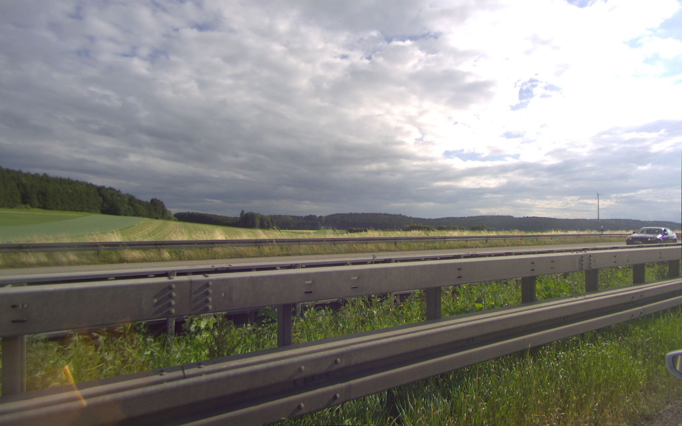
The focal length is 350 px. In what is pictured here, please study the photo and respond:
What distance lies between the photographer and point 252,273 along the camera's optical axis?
408 inches

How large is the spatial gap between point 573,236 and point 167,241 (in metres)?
30.8

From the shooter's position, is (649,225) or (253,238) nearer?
(253,238)

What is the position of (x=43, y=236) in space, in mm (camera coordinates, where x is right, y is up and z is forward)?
(-10552, -724, 12314)

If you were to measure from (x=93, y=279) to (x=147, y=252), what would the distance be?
198 inches

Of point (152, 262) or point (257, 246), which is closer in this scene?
point (152, 262)

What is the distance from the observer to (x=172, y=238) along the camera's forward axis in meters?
14.1

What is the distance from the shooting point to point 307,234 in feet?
62.8

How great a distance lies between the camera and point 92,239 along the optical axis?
43.2 feet

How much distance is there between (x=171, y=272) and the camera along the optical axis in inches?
393

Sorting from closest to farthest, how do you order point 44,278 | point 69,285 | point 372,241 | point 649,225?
1. point 69,285
2. point 44,278
3. point 372,241
4. point 649,225

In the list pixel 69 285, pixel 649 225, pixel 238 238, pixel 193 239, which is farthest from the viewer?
pixel 649 225

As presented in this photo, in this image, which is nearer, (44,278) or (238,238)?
(44,278)

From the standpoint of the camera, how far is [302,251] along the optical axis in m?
16.6

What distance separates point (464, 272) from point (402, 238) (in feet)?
30.4

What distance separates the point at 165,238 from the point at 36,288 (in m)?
7.36

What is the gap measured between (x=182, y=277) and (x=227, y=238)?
19.7 feet

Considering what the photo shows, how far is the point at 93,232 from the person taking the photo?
43.3ft

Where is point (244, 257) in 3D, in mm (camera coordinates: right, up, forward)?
(-3911, -1598, 13866)

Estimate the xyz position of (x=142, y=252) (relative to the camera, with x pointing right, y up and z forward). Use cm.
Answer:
(-772, -138, 1339)

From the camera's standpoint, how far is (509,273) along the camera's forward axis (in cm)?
318

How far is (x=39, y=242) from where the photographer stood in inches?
471

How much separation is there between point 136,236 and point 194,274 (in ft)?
21.0
